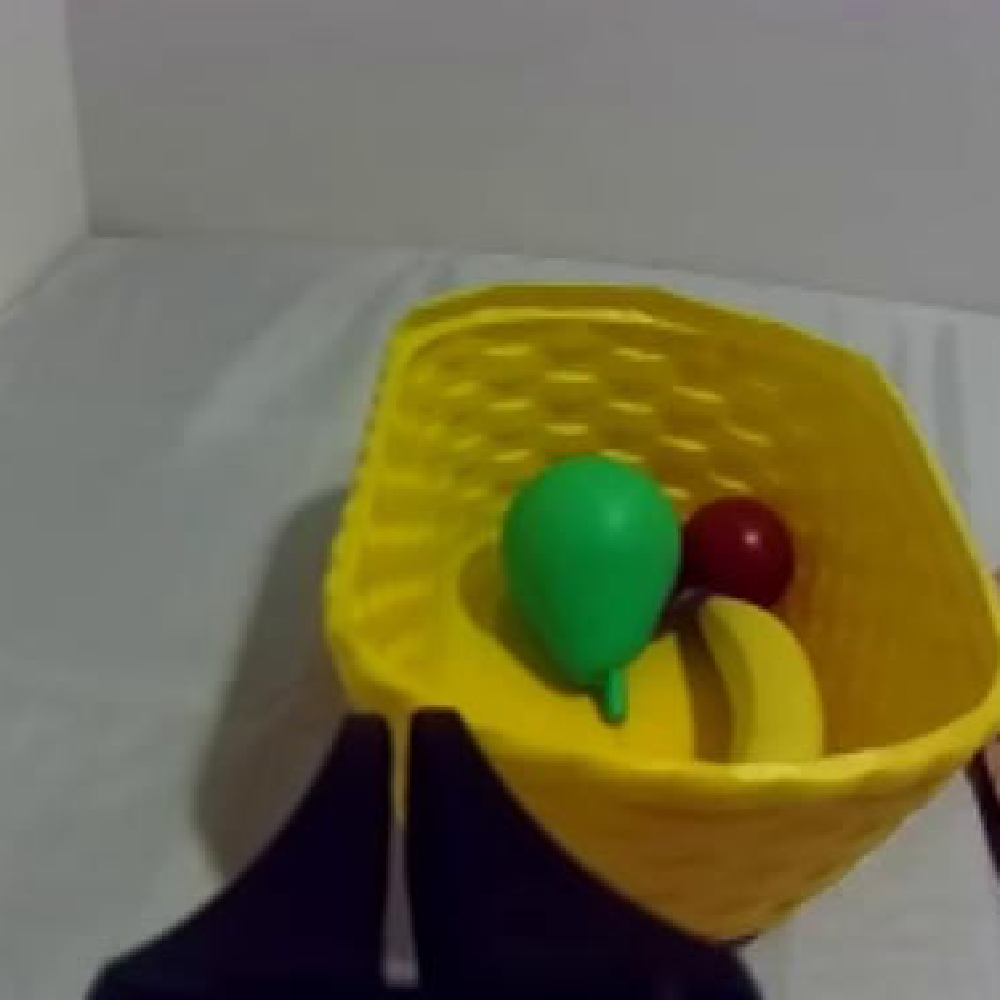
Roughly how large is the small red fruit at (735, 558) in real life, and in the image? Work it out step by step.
Physical span ≈ 3.6 cm
Edges: (729, 593), (747, 499)
Span in the image = √((747 - 729)² + (593 - 499)²) = 96 px
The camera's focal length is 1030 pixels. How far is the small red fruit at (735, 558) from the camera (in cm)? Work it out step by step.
Depth = focal length × physical span / span in the image = 1030 × 3.6 / 96 = 38.6 cm
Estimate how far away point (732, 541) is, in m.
0.367
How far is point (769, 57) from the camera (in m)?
0.567
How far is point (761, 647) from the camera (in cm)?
34.4
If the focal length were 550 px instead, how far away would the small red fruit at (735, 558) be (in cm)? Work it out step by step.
Depth = focal length × physical span / span in the image = 550 × 3.6 / 96 = 20.6 cm
